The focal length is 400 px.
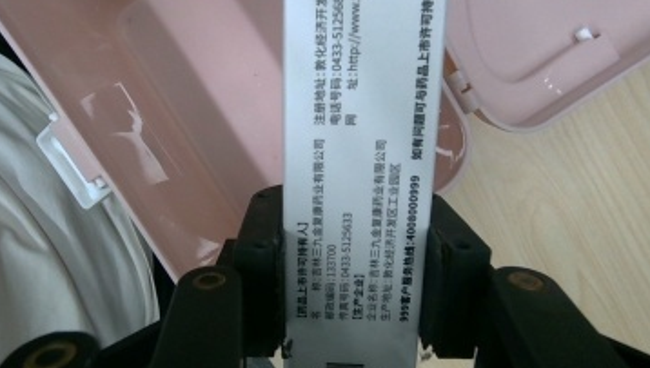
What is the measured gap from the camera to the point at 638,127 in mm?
313

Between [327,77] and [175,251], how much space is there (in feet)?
0.511

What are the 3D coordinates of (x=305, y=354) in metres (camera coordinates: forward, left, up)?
(0.087, 0.004, -0.038)

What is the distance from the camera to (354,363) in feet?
0.287

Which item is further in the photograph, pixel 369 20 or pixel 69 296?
pixel 69 296

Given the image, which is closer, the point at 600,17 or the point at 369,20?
the point at 369,20

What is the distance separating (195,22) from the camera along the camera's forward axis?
29.4 cm

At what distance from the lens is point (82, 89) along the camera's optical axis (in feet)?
0.660

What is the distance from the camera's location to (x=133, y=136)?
22.5cm

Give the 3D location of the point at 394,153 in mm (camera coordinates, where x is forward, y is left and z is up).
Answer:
(79, -14, 6)

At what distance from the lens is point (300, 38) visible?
0.074 m

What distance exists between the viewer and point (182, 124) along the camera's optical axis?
0.304 meters

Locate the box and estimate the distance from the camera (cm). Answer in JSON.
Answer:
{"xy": [169, 111], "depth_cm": 30.2}

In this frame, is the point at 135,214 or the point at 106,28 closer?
the point at 135,214

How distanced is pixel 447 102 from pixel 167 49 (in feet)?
0.717

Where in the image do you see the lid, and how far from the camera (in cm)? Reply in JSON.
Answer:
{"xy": [551, 37], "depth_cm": 21.4}

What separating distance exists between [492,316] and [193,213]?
211 mm

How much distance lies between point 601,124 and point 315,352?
0.322 m

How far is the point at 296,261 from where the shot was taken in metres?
0.083
